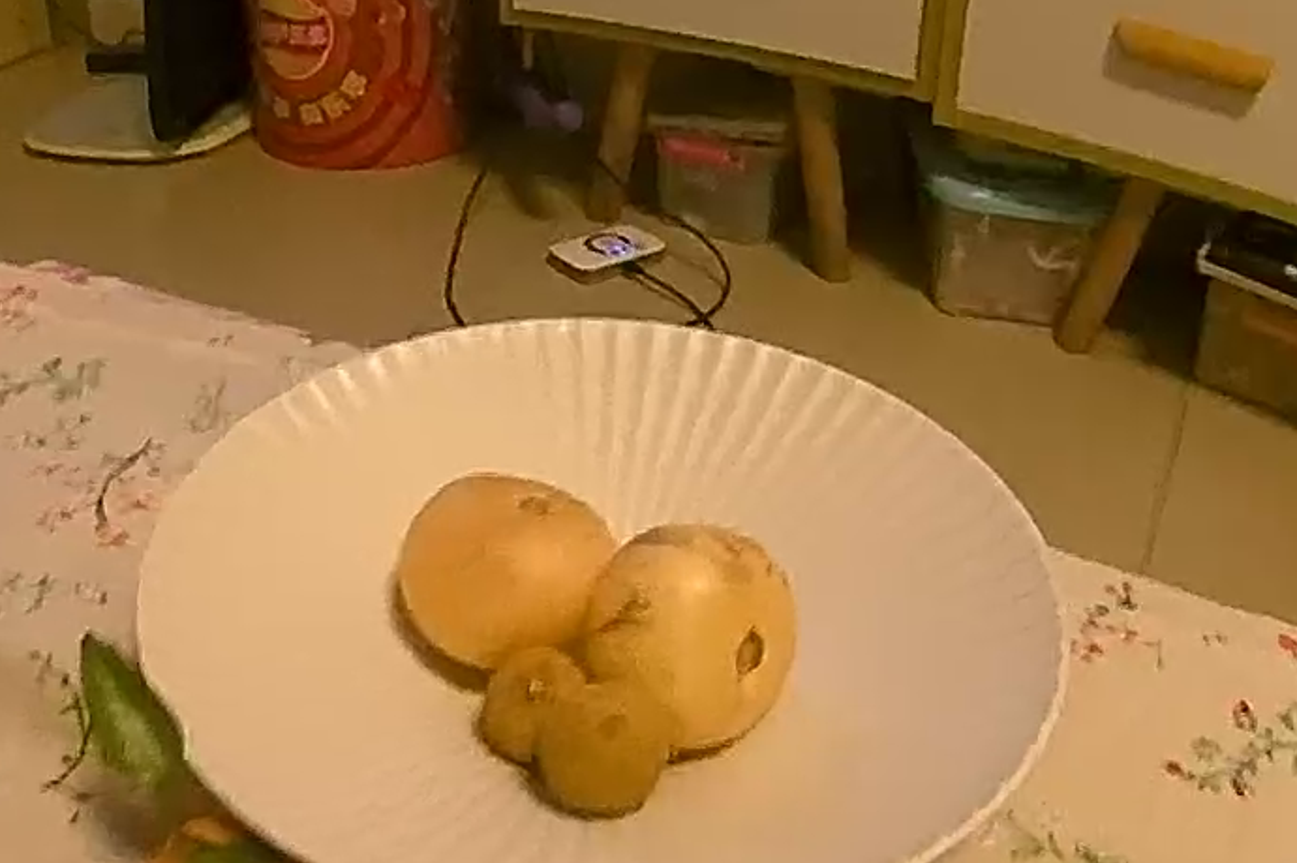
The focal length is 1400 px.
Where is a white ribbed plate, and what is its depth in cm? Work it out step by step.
Location: (335, 741)
Endpoints: (139, 633), (1059, 633)
Apparent size = 1059 - 139 = 920 px
True size ≈ 20.5 cm
Depth = focal length * true size / apparent size = 1400 * 20.5 / 920 = 31.2 cm
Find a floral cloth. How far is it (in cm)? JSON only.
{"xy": [1273, 835], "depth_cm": 29.3}
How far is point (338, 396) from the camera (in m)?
0.372
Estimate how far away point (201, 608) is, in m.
0.314
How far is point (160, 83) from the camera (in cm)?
133.5
